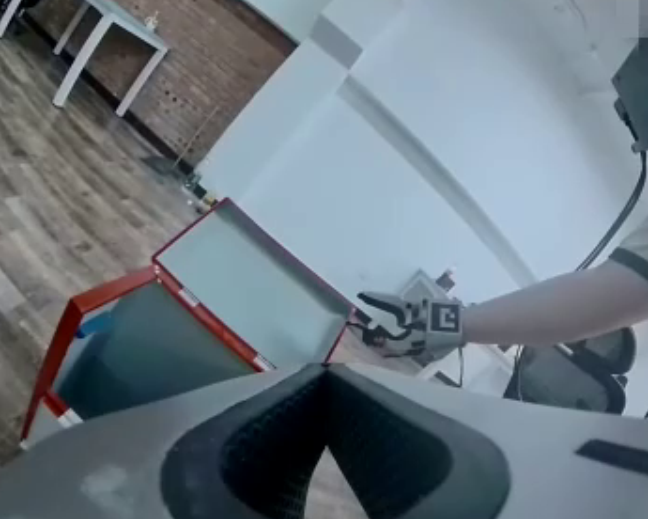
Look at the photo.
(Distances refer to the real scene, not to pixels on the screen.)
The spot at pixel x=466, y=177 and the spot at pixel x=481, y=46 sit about 1.1 m from each other.
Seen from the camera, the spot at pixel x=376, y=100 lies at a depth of 1.9 m.
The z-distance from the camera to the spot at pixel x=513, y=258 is 2.4 m.
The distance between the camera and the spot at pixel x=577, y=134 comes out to 2.0 m.
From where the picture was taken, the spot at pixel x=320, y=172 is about 2.2 m away.
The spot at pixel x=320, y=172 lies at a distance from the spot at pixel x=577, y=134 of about 2.4 m.
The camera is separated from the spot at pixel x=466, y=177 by 2.1 m.
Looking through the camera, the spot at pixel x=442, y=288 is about 2.4 m away.
